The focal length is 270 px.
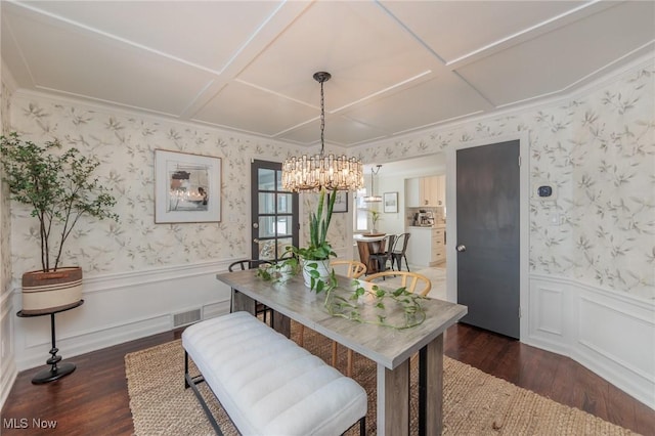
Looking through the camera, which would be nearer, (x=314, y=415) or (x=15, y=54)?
(x=314, y=415)

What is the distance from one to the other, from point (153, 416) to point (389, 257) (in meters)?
4.66

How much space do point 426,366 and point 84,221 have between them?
3143 mm

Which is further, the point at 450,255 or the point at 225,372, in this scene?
the point at 450,255

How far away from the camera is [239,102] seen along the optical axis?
2.58 m

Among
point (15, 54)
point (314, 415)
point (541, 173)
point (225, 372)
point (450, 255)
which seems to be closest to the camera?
point (314, 415)

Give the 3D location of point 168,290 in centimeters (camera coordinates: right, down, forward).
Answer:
(-179, 81, 304)

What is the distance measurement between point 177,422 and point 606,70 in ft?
12.7

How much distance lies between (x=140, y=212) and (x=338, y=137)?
261cm

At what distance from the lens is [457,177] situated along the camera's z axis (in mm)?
3182

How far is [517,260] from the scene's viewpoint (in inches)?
109

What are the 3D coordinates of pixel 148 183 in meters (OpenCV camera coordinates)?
(-1.93, -0.37, 2.91)

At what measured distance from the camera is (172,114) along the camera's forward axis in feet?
9.41

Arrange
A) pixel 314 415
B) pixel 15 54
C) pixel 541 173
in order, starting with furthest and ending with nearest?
pixel 541 173 → pixel 15 54 → pixel 314 415

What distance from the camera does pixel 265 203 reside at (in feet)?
12.4

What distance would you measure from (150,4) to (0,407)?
269cm

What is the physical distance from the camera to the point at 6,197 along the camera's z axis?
7.04 ft

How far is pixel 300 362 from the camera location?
1441 millimetres

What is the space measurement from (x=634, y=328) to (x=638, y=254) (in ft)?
1.76

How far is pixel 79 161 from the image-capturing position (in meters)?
2.48

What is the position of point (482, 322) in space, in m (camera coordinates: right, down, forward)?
(1.74, 1.17, 3.01)

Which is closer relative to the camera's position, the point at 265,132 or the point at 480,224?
the point at 480,224

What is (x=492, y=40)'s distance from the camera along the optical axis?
5.41 feet
